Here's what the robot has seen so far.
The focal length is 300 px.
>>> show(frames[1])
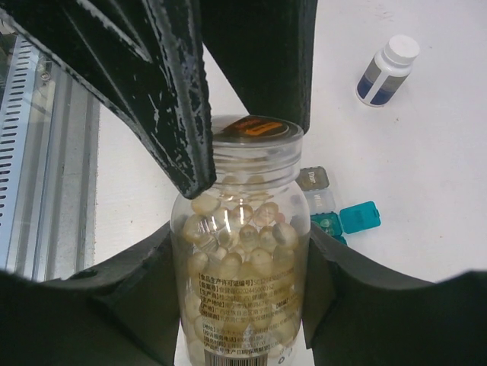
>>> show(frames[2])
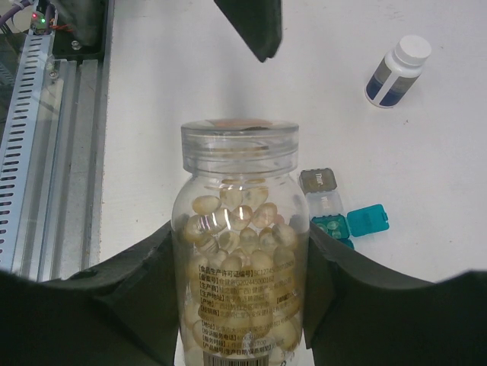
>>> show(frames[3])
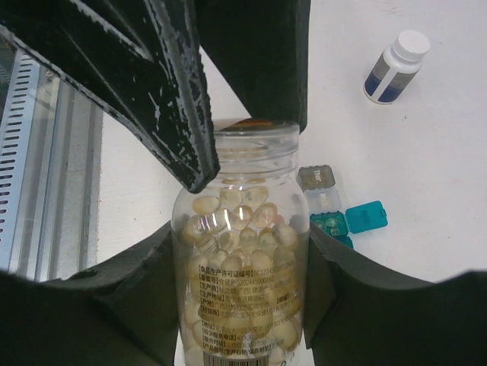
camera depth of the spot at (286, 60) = 106mm
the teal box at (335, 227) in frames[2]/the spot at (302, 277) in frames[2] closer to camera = the spot at (302, 277) in frames[2]
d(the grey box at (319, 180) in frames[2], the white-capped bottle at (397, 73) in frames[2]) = 172mm
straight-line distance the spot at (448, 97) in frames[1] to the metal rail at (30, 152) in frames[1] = 590mm
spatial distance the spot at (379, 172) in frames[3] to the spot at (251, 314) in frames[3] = 332mm
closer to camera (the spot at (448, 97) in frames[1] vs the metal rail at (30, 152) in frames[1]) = the metal rail at (30, 152) in frames[1]
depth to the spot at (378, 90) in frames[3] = 400mm
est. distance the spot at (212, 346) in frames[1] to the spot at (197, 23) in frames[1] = 97mm
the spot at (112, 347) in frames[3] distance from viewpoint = 67mm
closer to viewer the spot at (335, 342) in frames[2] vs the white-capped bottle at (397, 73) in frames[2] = the spot at (335, 342) in frames[2]
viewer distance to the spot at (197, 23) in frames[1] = 62mm
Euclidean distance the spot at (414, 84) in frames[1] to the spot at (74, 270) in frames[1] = 525mm
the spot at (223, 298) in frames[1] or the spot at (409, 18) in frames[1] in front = the spot at (223, 298) in frames[1]
